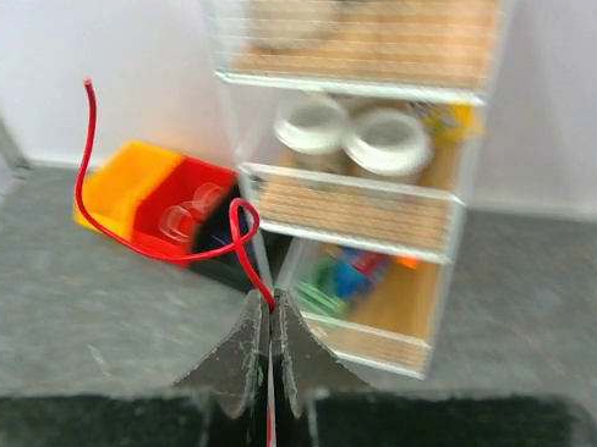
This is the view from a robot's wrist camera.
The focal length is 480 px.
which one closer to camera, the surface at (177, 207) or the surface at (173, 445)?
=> surface at (173, 445)
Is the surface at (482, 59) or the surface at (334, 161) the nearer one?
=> surface at (482, 59)
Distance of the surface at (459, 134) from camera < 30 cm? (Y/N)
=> N
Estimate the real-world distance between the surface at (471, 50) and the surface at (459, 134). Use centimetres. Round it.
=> 19
